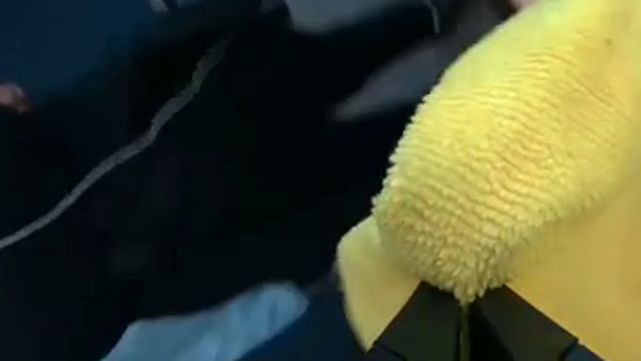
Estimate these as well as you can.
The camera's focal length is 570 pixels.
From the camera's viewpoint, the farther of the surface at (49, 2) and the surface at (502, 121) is the surface at (49, 2).
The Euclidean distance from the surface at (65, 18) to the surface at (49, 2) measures 84 millimetres.
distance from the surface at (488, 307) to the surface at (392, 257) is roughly 23 millimetres
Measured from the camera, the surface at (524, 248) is 98 millimetres away.
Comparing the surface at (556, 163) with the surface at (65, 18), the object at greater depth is the surface at (65, 18).
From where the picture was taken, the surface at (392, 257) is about 102 millimetres away.
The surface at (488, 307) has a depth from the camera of 84 millimetres.
